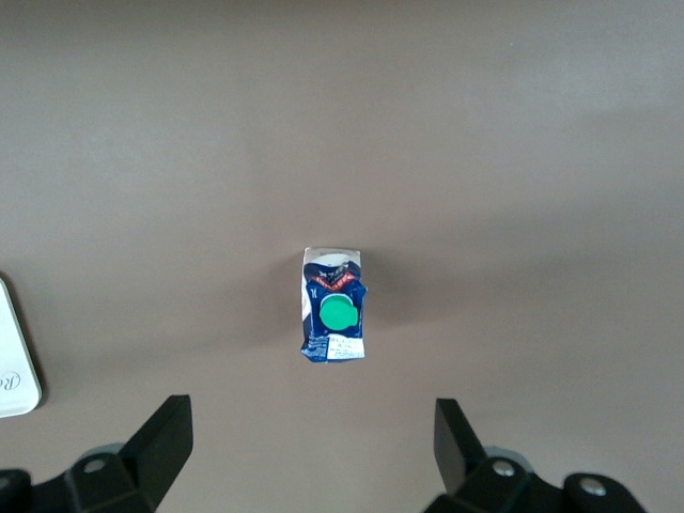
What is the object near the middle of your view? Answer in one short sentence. It is a small blue and white drink carton with a green cap.
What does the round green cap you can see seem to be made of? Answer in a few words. Plastic, by the look of it.
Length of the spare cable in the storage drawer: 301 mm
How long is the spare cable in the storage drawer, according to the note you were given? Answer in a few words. 301 mm
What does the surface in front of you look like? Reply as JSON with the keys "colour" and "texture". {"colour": "greyish beige", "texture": "smooth and plain"}
What depth does the camera see the spot at pixel (635,408) at? Use a full sentence. Seen from the camera, the spot at pixel (635,408) lies at a depth of 63.5 centimetres.
